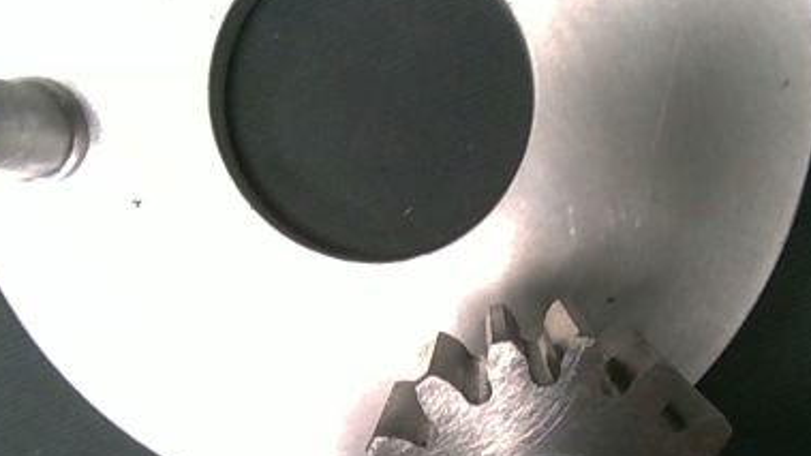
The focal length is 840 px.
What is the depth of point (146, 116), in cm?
12.7
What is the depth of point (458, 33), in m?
0.130
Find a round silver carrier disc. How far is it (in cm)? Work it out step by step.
Pixel: (247, 352)
Endpoints: (84, 163), (805, 163)
Size in the image = 805 - 84 = 721 px
Physical size ~ 11.0 cm
Distance from the camera = focal length * physical size / size in the image = 840 * 11.0 / 721 = 12.8 cm
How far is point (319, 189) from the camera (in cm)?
13.5
